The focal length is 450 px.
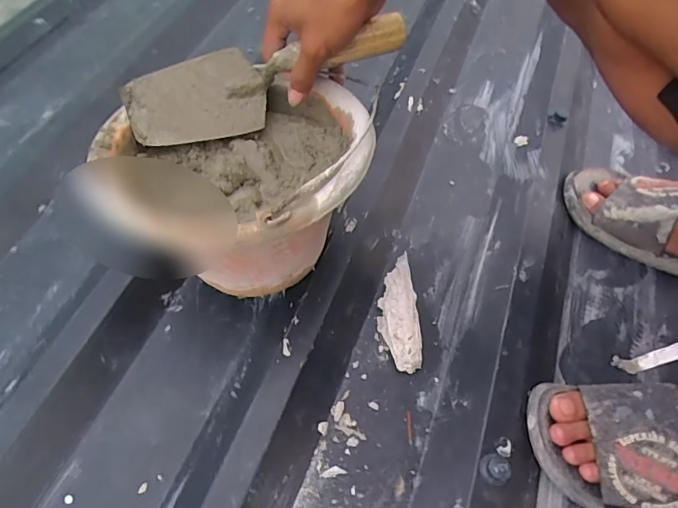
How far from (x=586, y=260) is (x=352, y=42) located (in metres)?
0.40

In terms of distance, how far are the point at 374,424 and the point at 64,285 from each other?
39.0 cm

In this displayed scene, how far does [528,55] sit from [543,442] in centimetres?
65.5

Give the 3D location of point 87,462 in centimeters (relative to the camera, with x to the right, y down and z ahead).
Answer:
(-24.0, 19.8, 42.2)

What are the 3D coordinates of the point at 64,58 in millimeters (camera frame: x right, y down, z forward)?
(-462, -330, 748)

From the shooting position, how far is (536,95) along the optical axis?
72.9 centimetres

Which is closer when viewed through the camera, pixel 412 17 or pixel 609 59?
pixel 609 59

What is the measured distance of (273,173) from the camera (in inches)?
17.82

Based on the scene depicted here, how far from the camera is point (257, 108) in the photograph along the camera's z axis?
18.23 inches

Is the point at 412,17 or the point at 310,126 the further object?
the point at 412,17

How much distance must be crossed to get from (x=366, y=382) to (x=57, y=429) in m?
0.30

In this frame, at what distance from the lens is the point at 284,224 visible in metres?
0.34

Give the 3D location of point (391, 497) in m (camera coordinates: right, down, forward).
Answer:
(0.050, 0.232, 0.426)

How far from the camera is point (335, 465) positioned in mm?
435

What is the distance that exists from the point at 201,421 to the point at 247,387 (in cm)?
6.1

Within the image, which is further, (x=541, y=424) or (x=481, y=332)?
(x=481, y=332)

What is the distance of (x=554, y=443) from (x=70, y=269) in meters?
0.57

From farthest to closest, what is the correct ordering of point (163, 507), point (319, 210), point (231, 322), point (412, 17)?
point (412, 17) → point (231, 322) → point (163, 507) → point (319, 210)

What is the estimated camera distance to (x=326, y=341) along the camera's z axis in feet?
1.57

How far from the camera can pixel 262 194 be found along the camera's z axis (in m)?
0.45

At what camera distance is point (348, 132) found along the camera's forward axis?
17.09 inches

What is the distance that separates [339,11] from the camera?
0.38m

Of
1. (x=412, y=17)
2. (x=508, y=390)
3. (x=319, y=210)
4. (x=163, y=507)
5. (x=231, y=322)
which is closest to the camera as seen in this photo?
(x=319, y=210)
